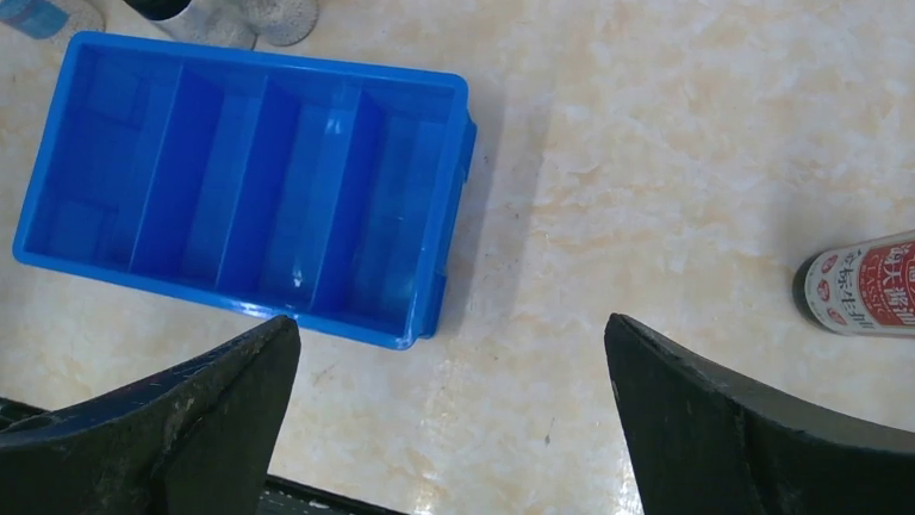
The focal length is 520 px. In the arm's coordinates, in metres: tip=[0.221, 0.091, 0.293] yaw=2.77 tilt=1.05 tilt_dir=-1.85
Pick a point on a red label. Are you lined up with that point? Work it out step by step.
Red label: pixel (890, 298)
Spot straight below the gripper: (513, 336)
Offset right in the picture ≈ 0.214 m
Offset up in the picture ≈ 0.018 m
Picture right, in the arm's axes = (cos(yaw), sin(yaw)) = (cos(2.77), sin(2.77)) = (-0.932, 0.363)
Picture up, in the arm's axes = (-sin(yaw), cos(yaw)) = (-0.363, -0.932)
Move = offset right × picture right + offset up × picture up = 0.214 × (-0.932, 0.363) + 0.018 × (-0.363, -0.932) = (-0.206, 0.061) m
Target = tip + move = (0.221, 0.091) + (-0.206, 0.061) = (0.015, 0.152) m
Distance to move = √((-0.206)² + 0.061²) = 0.215 m
Lined up (within 0.02 m)? 0.215 ≥ 0.02, so no
